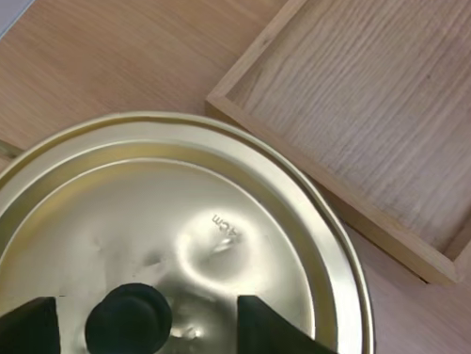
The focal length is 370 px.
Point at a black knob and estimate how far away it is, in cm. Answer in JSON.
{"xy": [128, 325], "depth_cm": 11.4}
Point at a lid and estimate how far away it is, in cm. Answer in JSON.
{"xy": [255, 240], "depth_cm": 14.4}
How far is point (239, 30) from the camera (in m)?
0.233
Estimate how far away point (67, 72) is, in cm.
23.9
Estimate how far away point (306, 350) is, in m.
0.081
